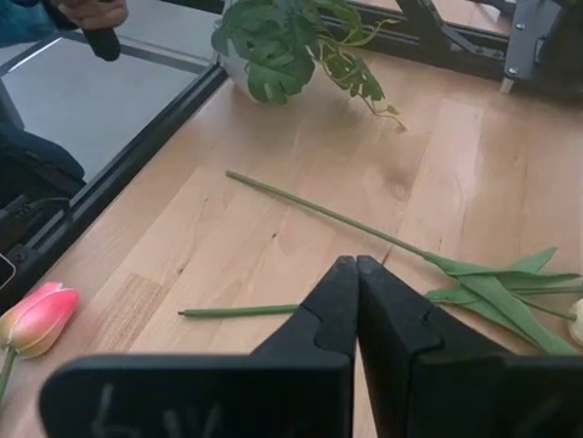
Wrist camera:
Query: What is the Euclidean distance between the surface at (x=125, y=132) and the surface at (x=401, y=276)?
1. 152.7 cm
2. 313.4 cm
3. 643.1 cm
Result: 1
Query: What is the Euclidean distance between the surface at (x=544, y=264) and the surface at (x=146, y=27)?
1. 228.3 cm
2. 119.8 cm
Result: 1
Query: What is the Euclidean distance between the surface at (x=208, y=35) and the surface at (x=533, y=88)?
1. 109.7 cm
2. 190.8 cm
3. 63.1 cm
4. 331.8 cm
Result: 2
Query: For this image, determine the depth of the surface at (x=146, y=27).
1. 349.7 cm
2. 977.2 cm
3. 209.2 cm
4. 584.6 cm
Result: 3
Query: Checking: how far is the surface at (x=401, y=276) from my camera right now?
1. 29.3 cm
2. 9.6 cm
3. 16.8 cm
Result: 1
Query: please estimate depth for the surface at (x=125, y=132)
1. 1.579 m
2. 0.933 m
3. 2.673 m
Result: 1
